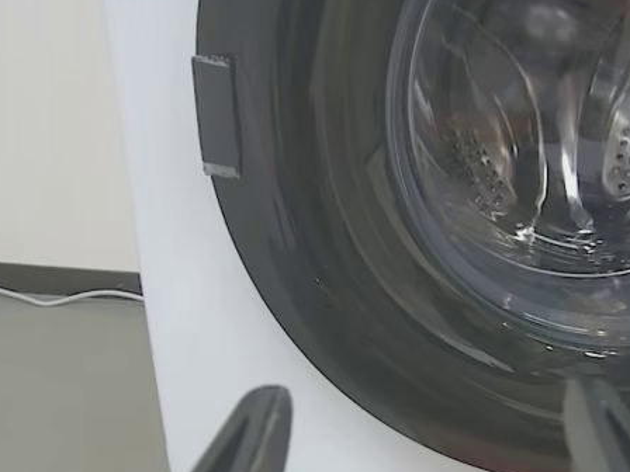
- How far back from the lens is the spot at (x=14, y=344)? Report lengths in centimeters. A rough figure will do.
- 97 centimeters.
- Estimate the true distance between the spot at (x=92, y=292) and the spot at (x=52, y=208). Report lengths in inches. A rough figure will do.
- 5 inches.
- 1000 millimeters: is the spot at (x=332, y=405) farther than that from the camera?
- Nope.
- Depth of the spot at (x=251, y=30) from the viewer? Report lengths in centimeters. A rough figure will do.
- 34 centimeters.
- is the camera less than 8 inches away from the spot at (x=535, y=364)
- Nope.
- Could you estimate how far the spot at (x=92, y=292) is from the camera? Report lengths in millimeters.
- 1077 millimeters.
